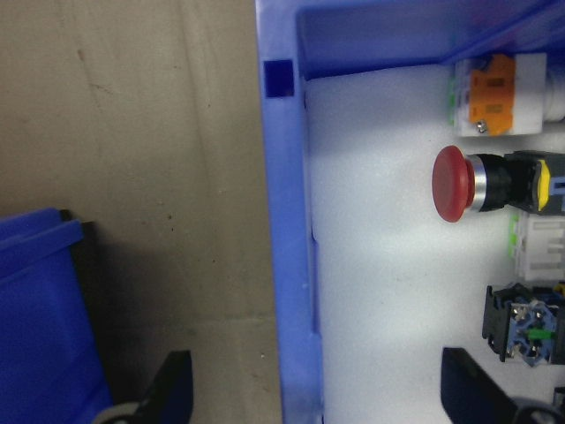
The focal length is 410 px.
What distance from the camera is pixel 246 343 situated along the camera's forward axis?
26.0 cm

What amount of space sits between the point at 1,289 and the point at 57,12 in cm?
15.5

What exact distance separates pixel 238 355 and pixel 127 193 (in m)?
0.123

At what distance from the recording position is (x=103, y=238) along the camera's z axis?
25.4cm

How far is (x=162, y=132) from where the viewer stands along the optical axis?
0.240 metres

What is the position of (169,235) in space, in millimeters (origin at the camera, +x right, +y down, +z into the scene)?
(-72, 15, 251)

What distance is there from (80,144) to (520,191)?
0.790 feet

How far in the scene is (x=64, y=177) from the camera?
248mm

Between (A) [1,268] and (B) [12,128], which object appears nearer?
(A) [1,268]

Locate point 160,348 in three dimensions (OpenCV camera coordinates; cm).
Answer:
(-8.2, 8.9, 26.5)

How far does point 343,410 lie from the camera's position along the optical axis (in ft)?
0.850

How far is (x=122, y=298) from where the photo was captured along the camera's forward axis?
0.260m

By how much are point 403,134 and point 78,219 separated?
201 millimetres

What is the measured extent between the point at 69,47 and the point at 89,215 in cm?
9.8

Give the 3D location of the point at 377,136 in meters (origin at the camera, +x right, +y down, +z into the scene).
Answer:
(0.050, -0.041, 0.224)

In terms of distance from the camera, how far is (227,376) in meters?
0.265

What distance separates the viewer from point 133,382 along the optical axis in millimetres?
271

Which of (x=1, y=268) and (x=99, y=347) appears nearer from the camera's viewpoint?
(x=1, y=268)

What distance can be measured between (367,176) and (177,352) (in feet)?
0.458

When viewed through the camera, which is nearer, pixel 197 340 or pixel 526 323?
pixel 526 323

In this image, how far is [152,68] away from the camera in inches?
9.17
